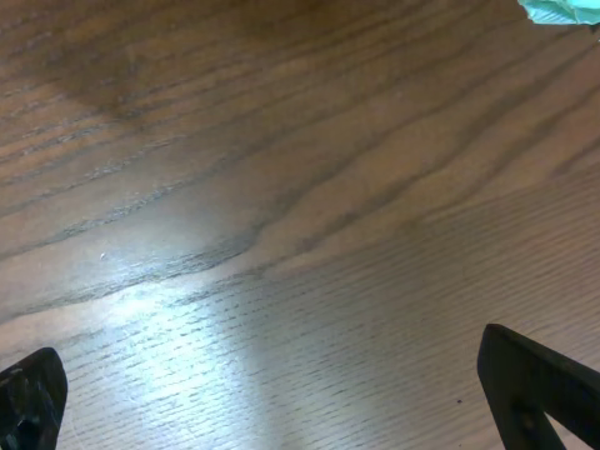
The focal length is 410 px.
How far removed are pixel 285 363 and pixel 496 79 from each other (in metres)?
0.163

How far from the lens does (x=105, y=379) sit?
0.183 m

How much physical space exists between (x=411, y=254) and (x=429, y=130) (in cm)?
5.9

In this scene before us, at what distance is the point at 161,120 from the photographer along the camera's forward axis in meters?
0.153

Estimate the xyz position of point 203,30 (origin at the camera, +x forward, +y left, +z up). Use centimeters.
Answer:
(14.6, 3.6, 7.2)

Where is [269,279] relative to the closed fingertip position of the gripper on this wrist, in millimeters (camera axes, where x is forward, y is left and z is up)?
(93, 5, 9)

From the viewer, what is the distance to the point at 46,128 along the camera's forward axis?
0.468 feet

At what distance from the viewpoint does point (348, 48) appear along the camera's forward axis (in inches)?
6.40

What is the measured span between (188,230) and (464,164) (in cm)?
12.8

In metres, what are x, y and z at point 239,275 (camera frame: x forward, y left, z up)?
(0.183, 0.028, -0.023)

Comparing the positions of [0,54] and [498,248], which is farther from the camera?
[498,248]

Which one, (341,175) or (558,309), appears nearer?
(341,175)

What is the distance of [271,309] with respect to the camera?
0.633 ft

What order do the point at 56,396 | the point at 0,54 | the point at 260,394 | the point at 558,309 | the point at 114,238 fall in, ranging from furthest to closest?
the point at 558,309 > the point at 260,394 > the point at 114,238 > the point at 0,54 > the point at 56,396

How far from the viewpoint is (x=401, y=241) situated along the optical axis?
19.9cm

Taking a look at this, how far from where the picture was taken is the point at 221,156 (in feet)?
0.536

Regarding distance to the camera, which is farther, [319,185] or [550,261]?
[550,261]

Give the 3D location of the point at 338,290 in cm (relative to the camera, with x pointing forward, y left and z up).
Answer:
(19.9, -1.8, -3.2)

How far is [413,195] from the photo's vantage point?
19.2 centimetres

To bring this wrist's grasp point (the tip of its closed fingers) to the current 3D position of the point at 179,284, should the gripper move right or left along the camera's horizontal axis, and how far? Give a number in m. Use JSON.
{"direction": "left", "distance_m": 0.044}

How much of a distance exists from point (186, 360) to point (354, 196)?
0.111 m

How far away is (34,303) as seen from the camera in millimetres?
163

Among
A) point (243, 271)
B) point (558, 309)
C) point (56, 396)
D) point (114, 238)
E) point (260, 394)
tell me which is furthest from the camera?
point (558, 309)

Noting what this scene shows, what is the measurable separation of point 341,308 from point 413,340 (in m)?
0.048

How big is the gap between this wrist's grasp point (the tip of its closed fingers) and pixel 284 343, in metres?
0.109

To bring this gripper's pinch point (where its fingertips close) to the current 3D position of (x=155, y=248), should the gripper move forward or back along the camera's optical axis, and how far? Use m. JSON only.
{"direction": "forward", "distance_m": 0.074}

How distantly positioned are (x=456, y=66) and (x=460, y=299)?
0.115 meters
